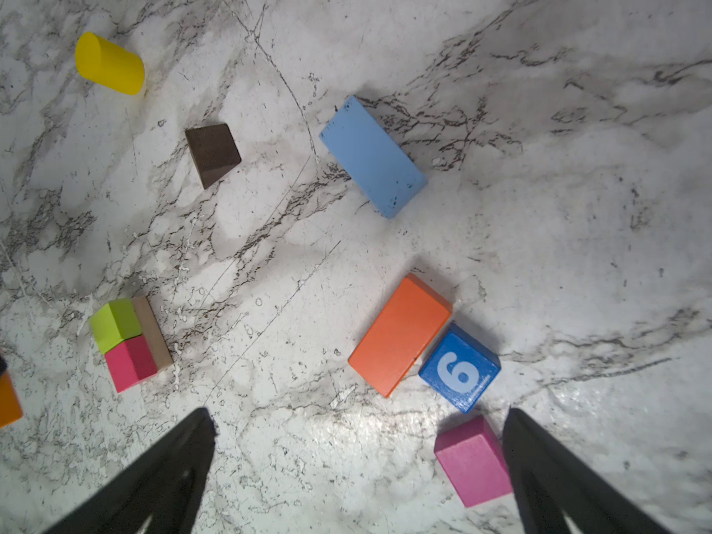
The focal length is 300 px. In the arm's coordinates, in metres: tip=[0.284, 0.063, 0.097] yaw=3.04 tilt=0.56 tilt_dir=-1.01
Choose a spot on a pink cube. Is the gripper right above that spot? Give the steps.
Pink cube: pixel (468, 451)
Spot straight below the gripper: (404, 352)
Offset right in the picture ≈ 0.033 m
Offset up in the picture ≈ -0.046 m
Picture right, in the arm's axes = (cos(yaw), sin(yaw)) = (cos(3.04), sin(3.04)) = (-0.995, 0.101)
Picture up, in the arm's axes = (-sin(yaw), cos(yaw)) = (-0.101, -0.995)
Move = offset right × picture right + offset up × picture up = 0.033 × (-0.995, 0.101) + (-0.046) × (-0.101, -0.995) = (-0.028, 0.049) m
Goal = tip + move = (0.284, 0.063) + (-0.028, 0.049) = (0.256, 0.112) m
Distance to move = √((-0.028)² + 0.049²) = 0.056 m
Lined up (within 0.02 m)? 0.056 ≥ 0.02, so no
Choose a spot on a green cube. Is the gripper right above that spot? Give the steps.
Green cube: pixel (115, 325)
Spot straight below the gripper: (404, 352)
Offset right in the picture ≈ -0.212 m
Offset up in the picture ≈ -0.001 m
Picture right, in the arm's axes = (cos(yaw), sin(yaw)) = (cos(3.04), sin(3.04)) = (-0.995, 0.101)
Picture up, in the arm's axes = (-sin(yaw), cos(yaw)) = (-0.101, -0.995)
Move = offset right × picture right + offset up × picture up = -0.212 × (-0.995, 0.101) + (-0.001) × (-0.101, -0.995) = (0.211, -0.020) m
Goal = tip + move = (0.284, 0.063) + (0.211, -0.020) = (0.495, 0.043) m
Distance to move = √(0.211² + (-0.020)²) = 0.212 m
Lined up (within 0.02 m)? 0.212 ≥ 0.02, so no
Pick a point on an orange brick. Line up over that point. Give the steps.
Orange brick: pixel (414, 314)
Spot straight below the gripper: (404, 352)
Offset right in the picture ≈ 0.006 m
Offset up in the picture ≈ 0.020 m
Picture right, in the arm's axes = (cos(yaw), sin(yaw)) = (cos(3.04), sin(3.04)) = (-0.995, 0.101)
Picture up, in the arm's axes = (-sin(yaw), cos(yaw)) = (-0.101, -0.995)
Move = offset right × picture right + offset up × picture up = 0.006 × (-0.995, 0.101) + 0.020 × (-0.101, -0.995) = (-0.008, -0.019) m
Goal = tip + move = (0.284, 0.063) + (-0.008, -0.019) = (0.276, 0.044) m
Distance to move = √((-0.008)² + (-0.019)²) = 0.021 m
Lined up to begin with (within 0.02 m)? 0.021 ≥ 0.02, so no
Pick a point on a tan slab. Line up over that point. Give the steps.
Tan slab: pixel (145, 314)
Spot straight below the gripper: (404, 352)
Offset right in the picture ≈ -0.214 m
Offset up in the picture ≈ 0.002 m
Picture right, in the arm's axes = (cos(yaw), sin(yaw)) = (cos(3.04), sin(3.04)) = (-0.995, 0.101)
Picture up, in the arm's axes = (-sin(yaw), cos(yaw)) = (-0.101, -0.995)
Move = offset right × picture right + offset up × picture up = -0.214 × (-0.995, 0.101) + 0.002 × (-0.101, -0.995) = (0.213, -0.024) m
Goal = tip + move = (0.284, 0.063) + (0.213, -0.024) = (0.497, 0.039) m
Distance to move = √(0.213² + (-0.024)²) = 0.214 m
Lined up to begin with (within 0.02 m)? 0.214 ≥ 0.02, so no
